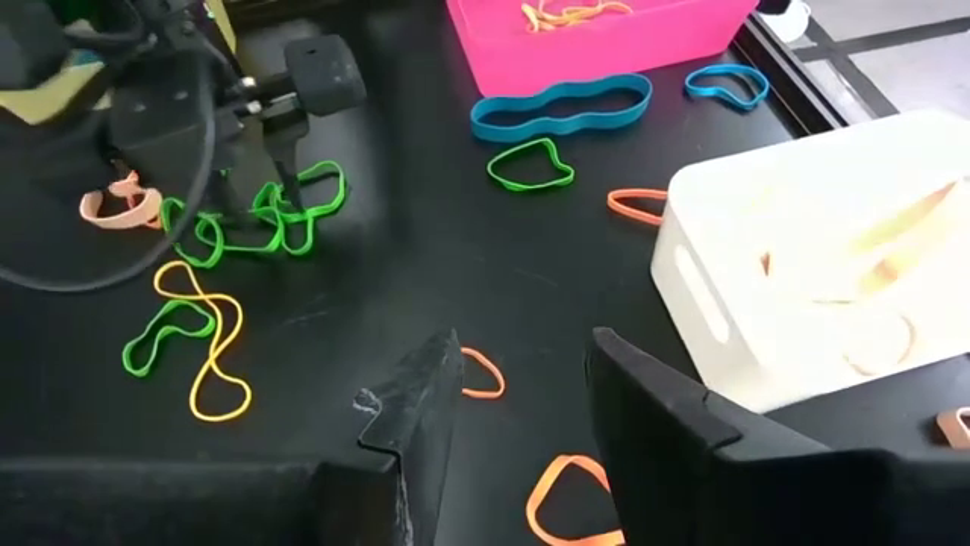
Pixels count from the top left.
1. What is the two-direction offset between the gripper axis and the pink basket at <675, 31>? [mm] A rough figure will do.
Right 150 millimeters, up 99 millimeters
